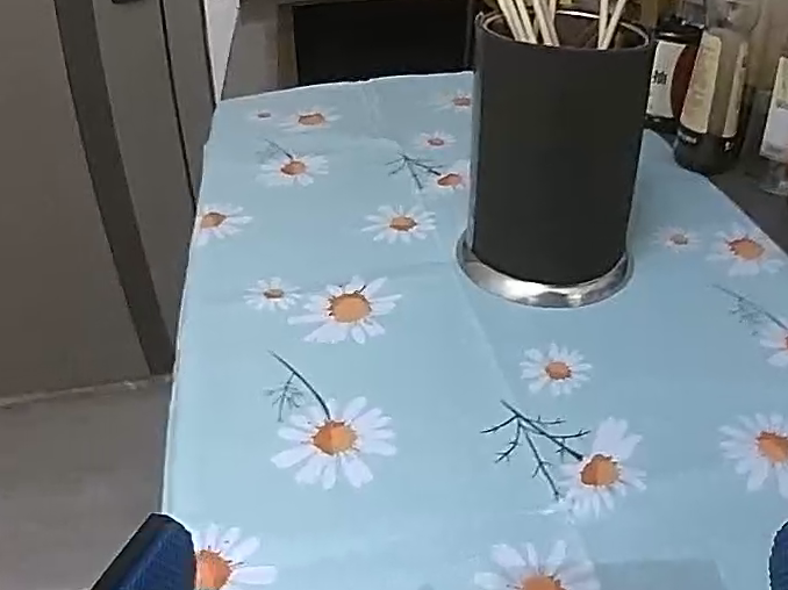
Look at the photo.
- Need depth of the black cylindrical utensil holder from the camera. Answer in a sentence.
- The black cylindrical utensil holder sits 14.7 inches from the camera.
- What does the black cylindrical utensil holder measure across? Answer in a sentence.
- For the black cylindrical utensil holder, the width is 3.8 inches.
